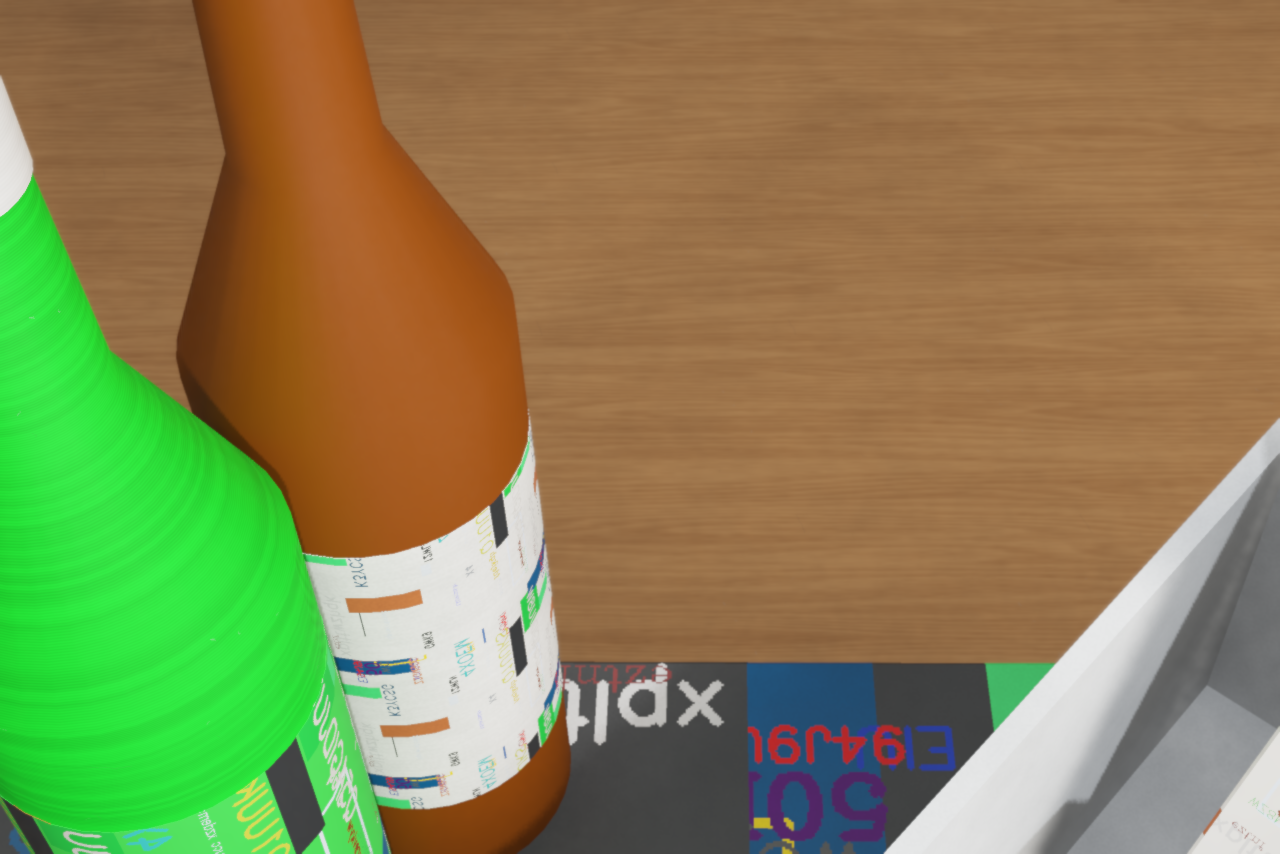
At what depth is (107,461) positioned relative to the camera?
11.79 inches

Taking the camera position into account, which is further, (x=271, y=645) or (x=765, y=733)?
(x=765, y=733)

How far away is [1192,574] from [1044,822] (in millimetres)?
75

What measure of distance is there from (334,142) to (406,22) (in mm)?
1681

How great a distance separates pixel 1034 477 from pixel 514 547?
110.7cm

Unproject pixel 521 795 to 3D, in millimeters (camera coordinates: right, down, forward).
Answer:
(-33, 104, 483)

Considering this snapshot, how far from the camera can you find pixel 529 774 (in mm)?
480

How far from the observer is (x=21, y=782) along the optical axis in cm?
33.3

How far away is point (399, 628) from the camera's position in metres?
0.406

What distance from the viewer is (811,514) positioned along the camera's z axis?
56.75 inches

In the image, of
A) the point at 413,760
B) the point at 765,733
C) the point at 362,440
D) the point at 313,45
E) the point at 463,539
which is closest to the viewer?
the point at 313,45

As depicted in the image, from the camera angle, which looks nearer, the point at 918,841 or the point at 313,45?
the point at 313,45

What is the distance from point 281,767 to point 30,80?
1.720m

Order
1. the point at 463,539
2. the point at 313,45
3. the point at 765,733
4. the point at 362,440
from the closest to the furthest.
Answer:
the point at 313,45
the point at 362,440
the point at 463,539
the point at 765,733

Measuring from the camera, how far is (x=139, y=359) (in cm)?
159.7

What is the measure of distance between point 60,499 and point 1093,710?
25.3 cm

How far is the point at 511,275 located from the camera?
1656 millimetres

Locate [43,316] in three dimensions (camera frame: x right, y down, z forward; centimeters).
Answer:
(-9.7, -1.8, 27.8)

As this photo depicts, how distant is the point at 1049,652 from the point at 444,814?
948mm

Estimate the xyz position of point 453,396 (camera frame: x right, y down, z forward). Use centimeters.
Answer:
(-4.0, -0.6, 36.5)

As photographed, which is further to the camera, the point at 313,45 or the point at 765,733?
the point at 765,733

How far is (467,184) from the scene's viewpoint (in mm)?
1751

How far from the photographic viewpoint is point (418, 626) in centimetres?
40.8
